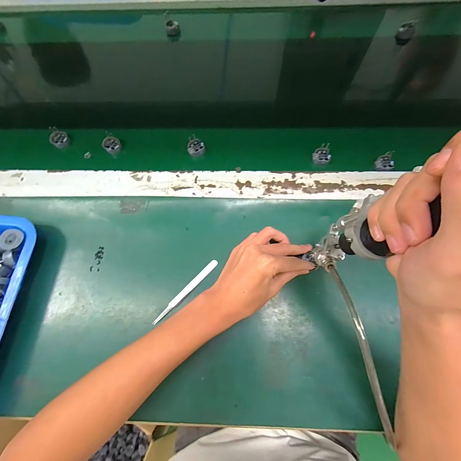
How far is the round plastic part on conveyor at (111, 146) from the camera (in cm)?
41.2
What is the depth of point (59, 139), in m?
0.412
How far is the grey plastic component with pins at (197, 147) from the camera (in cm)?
40.4
